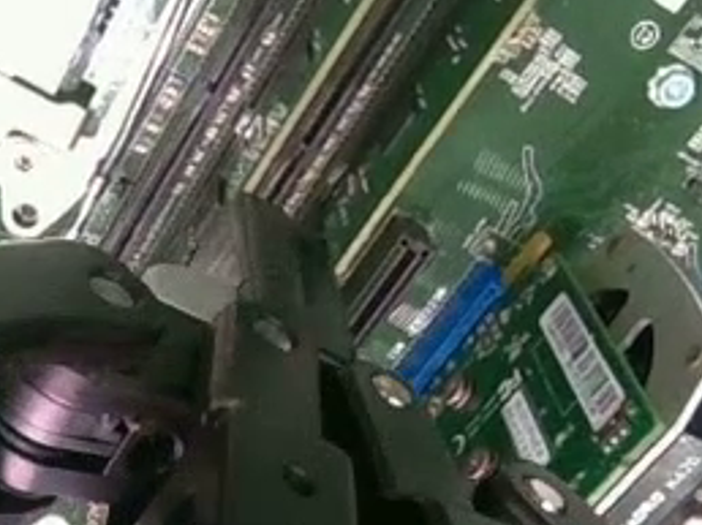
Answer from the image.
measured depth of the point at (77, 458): 11 centimetres
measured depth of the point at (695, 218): 22 centimetres
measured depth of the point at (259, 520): 9 centimetres
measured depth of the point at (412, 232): 22 centimetres
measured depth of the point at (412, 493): 11 centimetres
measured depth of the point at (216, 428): 10 centimetres
